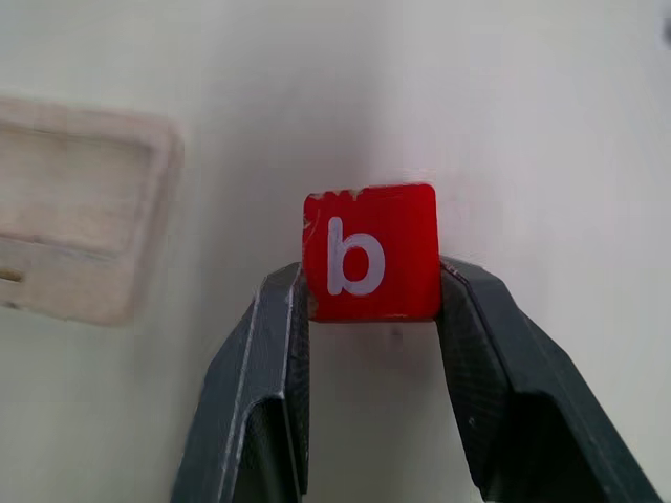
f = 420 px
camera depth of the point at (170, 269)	115 mm
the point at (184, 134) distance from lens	124 mm
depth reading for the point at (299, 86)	127 mm
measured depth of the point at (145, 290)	113 mm
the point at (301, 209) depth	118 mm
